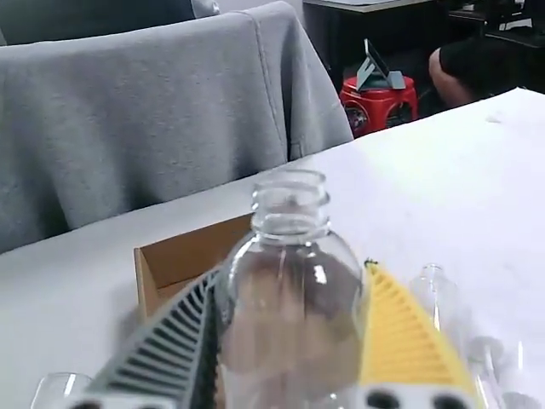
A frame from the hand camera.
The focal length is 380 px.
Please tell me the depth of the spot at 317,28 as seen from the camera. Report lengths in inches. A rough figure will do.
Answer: 73 in
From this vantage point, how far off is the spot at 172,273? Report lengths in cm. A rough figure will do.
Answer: 34 cm
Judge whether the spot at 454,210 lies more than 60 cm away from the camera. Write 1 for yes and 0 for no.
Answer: 0
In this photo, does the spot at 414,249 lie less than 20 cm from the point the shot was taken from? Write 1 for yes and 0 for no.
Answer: 0
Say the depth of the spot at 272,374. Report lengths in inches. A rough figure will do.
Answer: 4 in
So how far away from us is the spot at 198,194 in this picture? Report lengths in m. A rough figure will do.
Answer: 0.48 m
